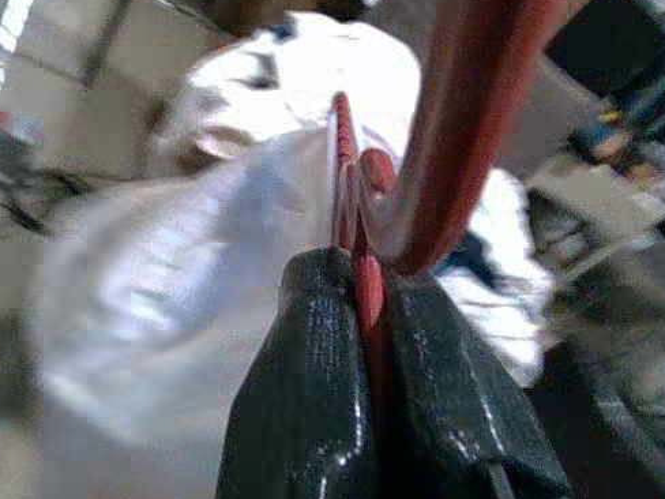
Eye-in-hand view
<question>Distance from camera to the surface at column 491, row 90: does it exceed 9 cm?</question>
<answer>no</answer>
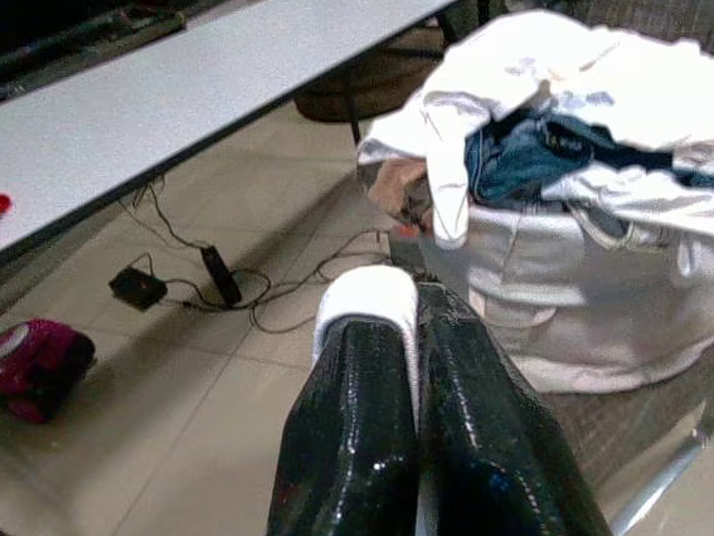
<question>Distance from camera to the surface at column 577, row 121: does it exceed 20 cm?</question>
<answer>yes</answer>
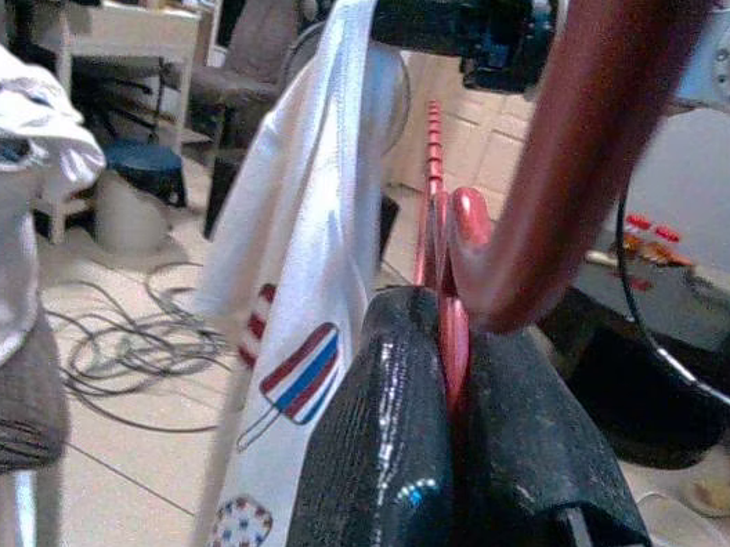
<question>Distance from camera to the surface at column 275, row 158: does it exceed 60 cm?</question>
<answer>no</answer>
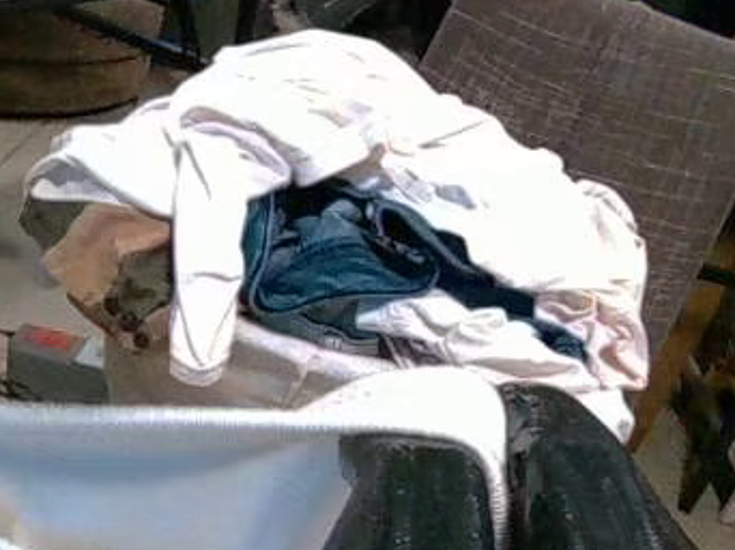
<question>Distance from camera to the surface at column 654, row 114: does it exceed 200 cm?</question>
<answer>no</answer>
